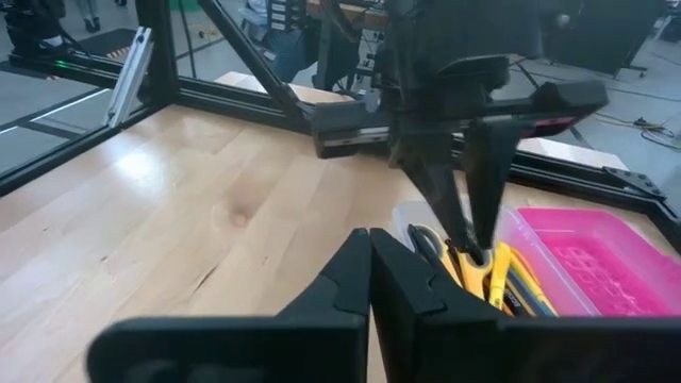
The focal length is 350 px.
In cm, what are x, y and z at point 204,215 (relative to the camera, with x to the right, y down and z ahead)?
(-13.6, 2.6, 34.7)

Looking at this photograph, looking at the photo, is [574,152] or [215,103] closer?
[215,103]

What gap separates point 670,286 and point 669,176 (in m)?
3.092

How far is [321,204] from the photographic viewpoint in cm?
38.7

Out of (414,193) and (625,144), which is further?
(625,144)

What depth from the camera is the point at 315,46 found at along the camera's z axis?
72.65 inches

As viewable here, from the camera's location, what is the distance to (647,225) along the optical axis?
1.442 ft

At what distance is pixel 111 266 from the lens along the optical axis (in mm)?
283

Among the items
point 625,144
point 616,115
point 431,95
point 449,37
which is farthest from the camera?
point 616,115

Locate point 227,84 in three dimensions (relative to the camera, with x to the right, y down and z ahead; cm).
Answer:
(-18.5, -17.3, 56.7)

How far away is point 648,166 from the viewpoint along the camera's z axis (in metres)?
2.642

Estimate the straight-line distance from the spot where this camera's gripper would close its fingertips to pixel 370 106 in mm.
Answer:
129

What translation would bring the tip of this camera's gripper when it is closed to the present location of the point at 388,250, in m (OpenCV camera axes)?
(0.002, -0.003, -0.021)

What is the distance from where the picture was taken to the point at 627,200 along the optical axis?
1.508 feet

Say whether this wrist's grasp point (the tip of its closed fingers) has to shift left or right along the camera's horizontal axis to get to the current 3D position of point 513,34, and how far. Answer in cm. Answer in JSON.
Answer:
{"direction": "right", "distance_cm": 7.4}

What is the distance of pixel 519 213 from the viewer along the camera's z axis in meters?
0.379

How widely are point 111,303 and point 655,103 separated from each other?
5.052 m

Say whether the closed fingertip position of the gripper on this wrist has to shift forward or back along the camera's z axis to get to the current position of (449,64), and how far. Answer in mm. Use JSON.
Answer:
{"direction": "forward", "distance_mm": 75}

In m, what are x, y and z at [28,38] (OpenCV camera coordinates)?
(-0.500, -0.242, 0.551)

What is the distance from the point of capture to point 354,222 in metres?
0.369

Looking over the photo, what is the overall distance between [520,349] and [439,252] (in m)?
0.294

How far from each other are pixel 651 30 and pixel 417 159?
18.758ft

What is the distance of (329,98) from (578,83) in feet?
1.529

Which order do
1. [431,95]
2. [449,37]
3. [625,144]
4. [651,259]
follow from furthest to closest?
[625,144] > [651,259] > [431,95] > [449,37]

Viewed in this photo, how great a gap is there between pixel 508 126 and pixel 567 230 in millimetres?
256

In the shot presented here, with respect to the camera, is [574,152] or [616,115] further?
[616,115]

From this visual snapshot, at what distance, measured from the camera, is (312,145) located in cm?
49.3
